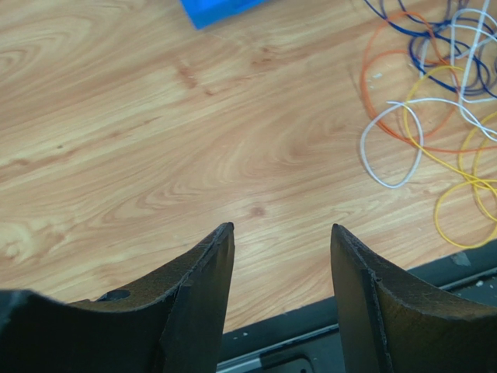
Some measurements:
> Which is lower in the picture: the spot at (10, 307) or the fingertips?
the spot at (10, 307)
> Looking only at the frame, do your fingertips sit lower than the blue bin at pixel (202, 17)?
yes
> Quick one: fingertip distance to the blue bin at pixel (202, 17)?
268 mm
